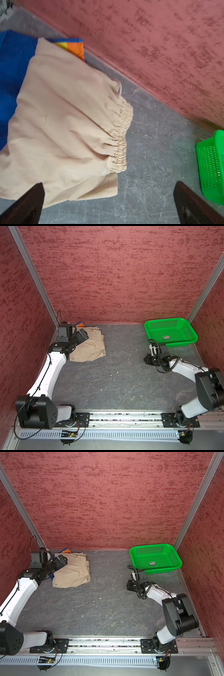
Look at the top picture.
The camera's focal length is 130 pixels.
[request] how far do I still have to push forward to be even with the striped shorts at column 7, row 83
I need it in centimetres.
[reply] 21.4 cm along the approach axis.
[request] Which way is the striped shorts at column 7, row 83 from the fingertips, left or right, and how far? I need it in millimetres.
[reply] Best guess: 207 mm left.
